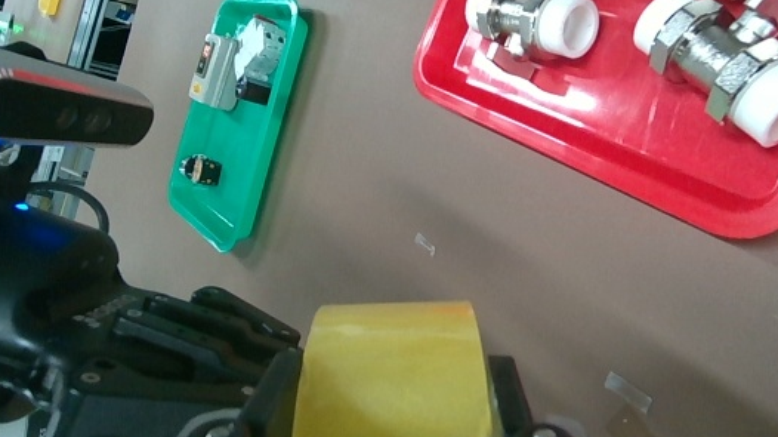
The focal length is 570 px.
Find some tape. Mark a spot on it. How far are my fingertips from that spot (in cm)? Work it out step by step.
Where the fingertips would meet: at (399, 385), depth: about 16.4 cm
Tape: at (389, 391), depth: about 13.9 cm
Ahead = object depth - fingertip depth = 13.9 - 16.4 = -2.5 cm
Right of the fingertips: about -0.1 cm
Down from the fingertips: about -0.8 cm
Total distance = sqrt(ahead^2 + right^2 + down^2) = sqrt((-2.5)^2 + (-0.1)^2 + (-0.8)^2) = 2.6 cm
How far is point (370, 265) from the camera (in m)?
0.547
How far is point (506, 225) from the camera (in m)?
0.439
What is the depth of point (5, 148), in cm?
22.7
